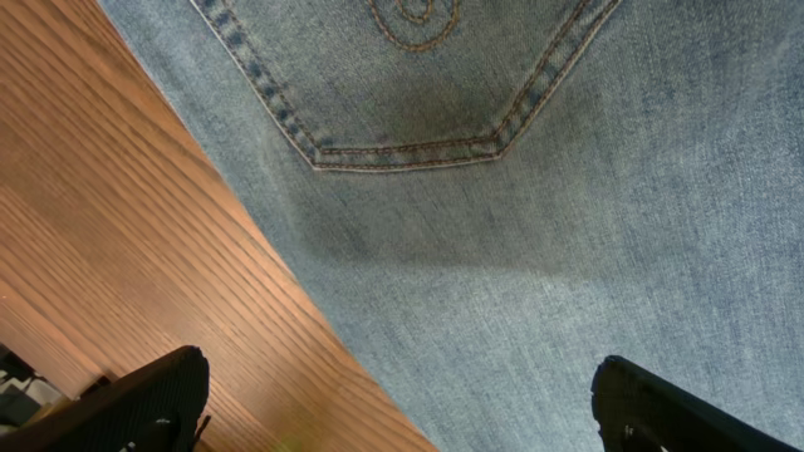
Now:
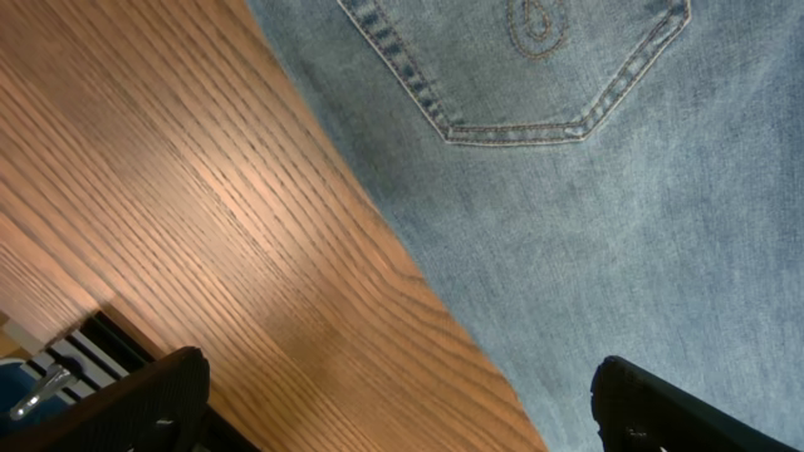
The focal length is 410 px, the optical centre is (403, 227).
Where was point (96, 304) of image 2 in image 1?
[99, 369]
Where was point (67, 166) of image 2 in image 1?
[49, 254]
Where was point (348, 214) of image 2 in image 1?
[286, 294]
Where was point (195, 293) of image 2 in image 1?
hidden
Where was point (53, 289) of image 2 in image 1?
[66, 355]
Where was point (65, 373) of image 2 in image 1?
hidden
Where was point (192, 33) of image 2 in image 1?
[111, 132]
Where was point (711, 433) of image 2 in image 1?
on the gripper
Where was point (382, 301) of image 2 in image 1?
[340, 381]
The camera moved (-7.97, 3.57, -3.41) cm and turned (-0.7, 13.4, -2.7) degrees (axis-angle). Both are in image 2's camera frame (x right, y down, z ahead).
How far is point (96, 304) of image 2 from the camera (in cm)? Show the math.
Same point in image 1: (99, 369)
Lens distortion: small
Without the rotation = (99, 369) rotated by (0.7, -13.4, 2.7) degrees = (-91, 378)
Parallax in x = -91 - 96 = -187 px
Pixels from centre = -91 - 403 = -494 px
Depth = (focal length · move right - pixels from centre · move ahead) / parallax = (410 · (-7.97) - (-494) · (-3.41)) / (-187) = (-3267.7 - 1684.54) / (-187) = -4952.24 / (-187) = 26.5 cm
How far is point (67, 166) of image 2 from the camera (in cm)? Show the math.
Same point in image 1: (49, 254)
Lens distortion: small
Without the rotation = (49, 254) rotated by (0.7, -13.4, 2.7) degrees = (-166, 232)
Parallax in x = -166 - 67 = -233 px
Pixels from centre = -166 - 403 = -569 px
Depth = (focal length · move right - pixels from centre · move ahead) / parallax = (410 · (-7.97) - (-569) · (-3.41)) / (-233) = (-3267.7 - 1940.29) / (-233) = -5207.99 / (-233) = 22.4 cm
